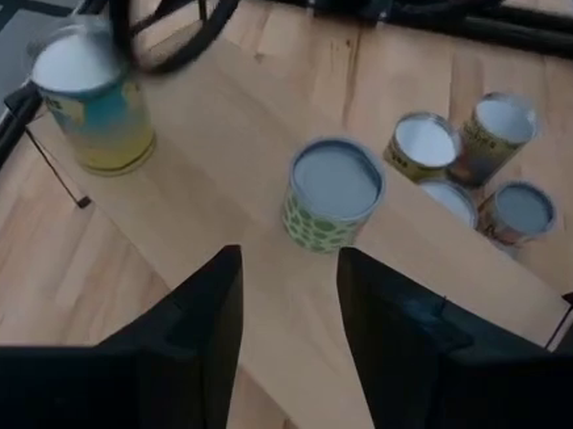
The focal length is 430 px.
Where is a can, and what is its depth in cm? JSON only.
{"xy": [337, 177], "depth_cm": 28.3}
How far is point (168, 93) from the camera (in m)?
0.381
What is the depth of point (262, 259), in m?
0.310
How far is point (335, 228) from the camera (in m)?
0.273
